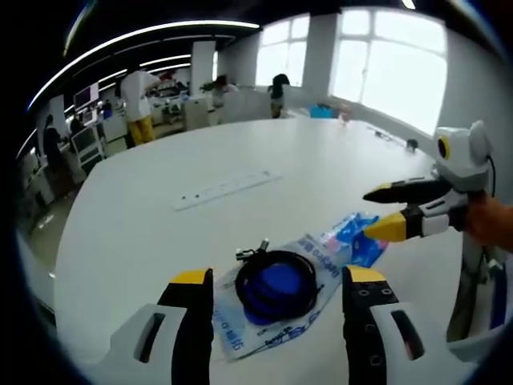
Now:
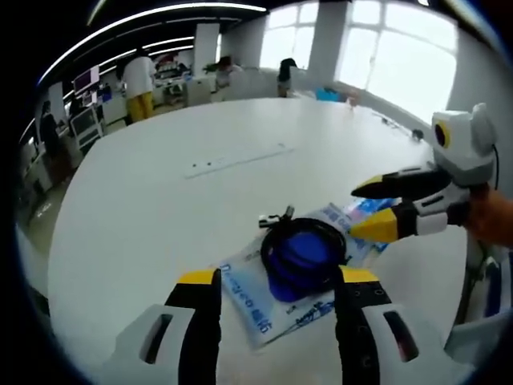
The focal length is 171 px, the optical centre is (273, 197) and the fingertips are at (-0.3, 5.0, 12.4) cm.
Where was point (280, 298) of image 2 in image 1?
[254, 322]
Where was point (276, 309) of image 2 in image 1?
[248, 331]
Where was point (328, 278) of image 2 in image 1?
[297, 306]
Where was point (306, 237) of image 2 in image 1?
[281, 267]
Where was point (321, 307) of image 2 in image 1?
[290, 332]
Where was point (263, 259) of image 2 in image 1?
[237, 289]
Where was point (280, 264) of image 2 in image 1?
[254, 294]
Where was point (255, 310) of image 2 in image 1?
[229, 331]
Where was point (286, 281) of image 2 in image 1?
[258, 308]
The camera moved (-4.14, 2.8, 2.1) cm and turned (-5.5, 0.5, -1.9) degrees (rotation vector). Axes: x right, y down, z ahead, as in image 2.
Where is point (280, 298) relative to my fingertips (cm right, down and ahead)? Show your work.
Same point in image 1: (254, 322)
Lens distortion: too large to triangulate
Depth: about 17.0 cm
Right of the camera: about 0.8 cm
Down from the camera: about 11.5 cm
Offset = (right, down, depth) - fingertips = (0.8, 11.5, 17.0) - (-0.3, 5.0, 12.4) = (1.1, 6.5, 4.6) cm
If I closed now, would that point be between the fingertips? no
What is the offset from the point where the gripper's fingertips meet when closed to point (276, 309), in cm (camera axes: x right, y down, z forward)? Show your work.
Same point in image 1: (248, 331)
Lens distortion: too large to triangulate
Depth: about 16.0 cm
Right of the camera: about 0.3 cm
Down from the camera: about 12.3 cm
Offset = (right, down, depth) - fingertips = (0.3, 12.3, 16.0) - (-0.3, 5.0, 12.4) = (0.6, 7.3, 3.6) cm
If I closed now, would that point be between the fingertips? no
